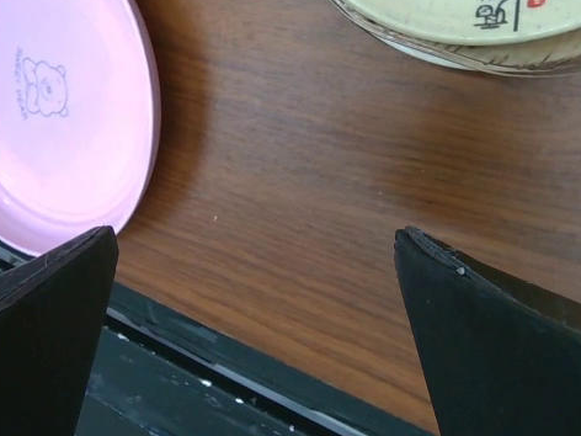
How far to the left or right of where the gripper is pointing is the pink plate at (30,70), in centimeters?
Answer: Left by 13.5 cm.
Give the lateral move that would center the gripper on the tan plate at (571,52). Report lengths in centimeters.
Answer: Right by 9.8 cm.
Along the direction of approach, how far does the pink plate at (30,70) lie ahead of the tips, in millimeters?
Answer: 152 mm.
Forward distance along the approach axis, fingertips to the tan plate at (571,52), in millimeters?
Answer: 42 mm.
